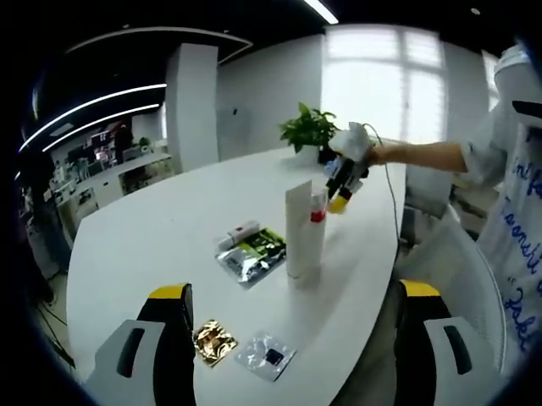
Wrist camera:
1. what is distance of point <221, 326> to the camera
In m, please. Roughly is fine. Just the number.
0.22
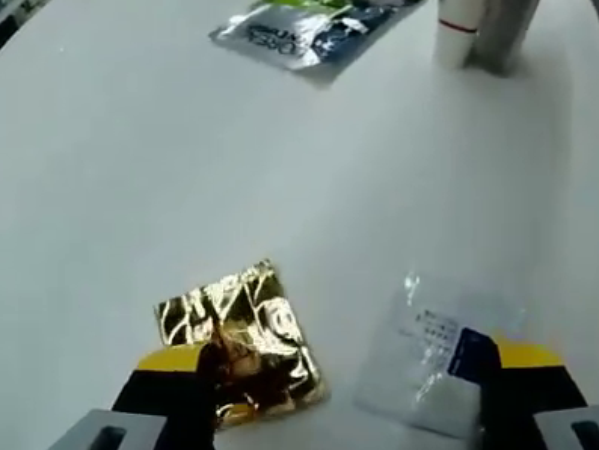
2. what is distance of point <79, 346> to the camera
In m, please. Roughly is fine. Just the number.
0.13
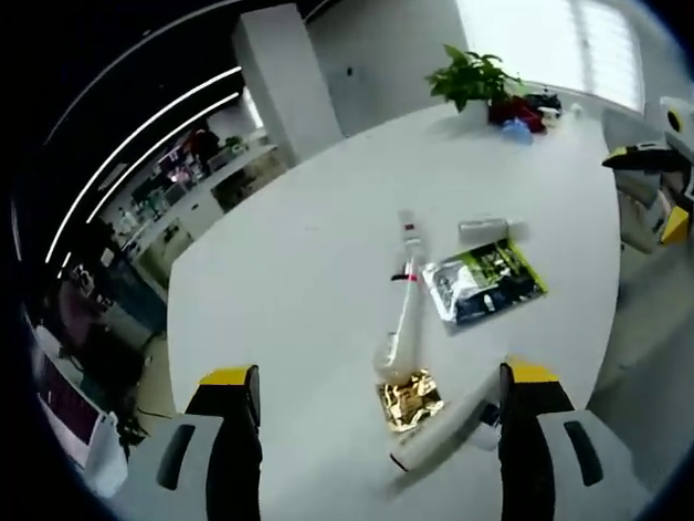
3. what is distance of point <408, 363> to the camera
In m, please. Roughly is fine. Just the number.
0.23
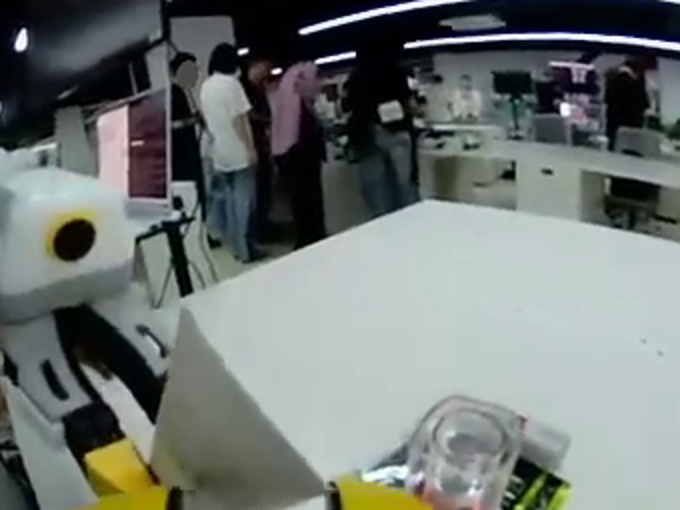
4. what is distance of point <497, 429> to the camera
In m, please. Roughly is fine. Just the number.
0.14
